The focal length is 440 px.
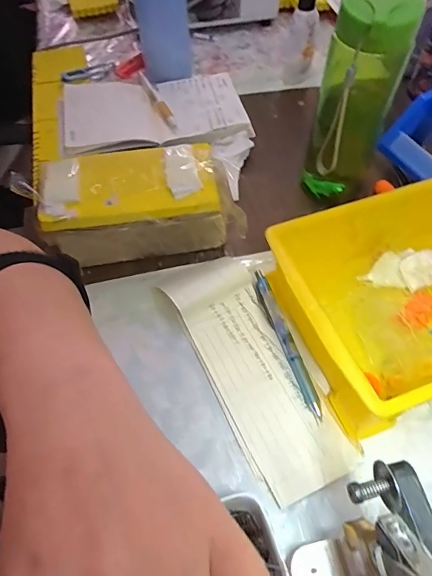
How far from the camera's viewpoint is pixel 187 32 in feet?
2.24

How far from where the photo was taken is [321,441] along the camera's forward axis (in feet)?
1.13

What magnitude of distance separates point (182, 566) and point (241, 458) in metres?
0.22

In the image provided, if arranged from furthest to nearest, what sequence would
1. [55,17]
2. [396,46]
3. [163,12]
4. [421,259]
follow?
[55,17] > [163,12] > [421,259] > [396,46]

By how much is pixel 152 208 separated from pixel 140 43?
451 mm

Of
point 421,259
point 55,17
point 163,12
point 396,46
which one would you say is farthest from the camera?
point 55,17

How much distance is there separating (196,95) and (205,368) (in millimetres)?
411

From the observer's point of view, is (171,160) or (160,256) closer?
(171,160)

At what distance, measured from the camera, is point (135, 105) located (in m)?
0.62

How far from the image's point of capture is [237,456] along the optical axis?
0.34 meters

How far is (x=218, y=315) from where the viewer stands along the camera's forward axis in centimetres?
40.7

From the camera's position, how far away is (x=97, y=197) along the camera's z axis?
1.248ft

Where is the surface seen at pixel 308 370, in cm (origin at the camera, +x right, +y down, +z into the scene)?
(7.8, 6.9, 37.5)

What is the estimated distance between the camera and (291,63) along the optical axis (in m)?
0.63

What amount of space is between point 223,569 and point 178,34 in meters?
0.72

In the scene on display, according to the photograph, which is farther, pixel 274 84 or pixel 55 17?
pixel 55 17

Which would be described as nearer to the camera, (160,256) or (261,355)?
(261,355)

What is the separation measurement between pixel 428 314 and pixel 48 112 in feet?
1.80

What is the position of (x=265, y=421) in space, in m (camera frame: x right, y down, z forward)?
(0.039, 0.107, 0.354)

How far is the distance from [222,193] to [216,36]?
475mm

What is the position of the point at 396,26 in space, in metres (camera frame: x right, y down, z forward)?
(0.139, -0.201, 0.343)

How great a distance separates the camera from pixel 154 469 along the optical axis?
0.15 metres

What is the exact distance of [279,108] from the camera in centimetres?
62.8
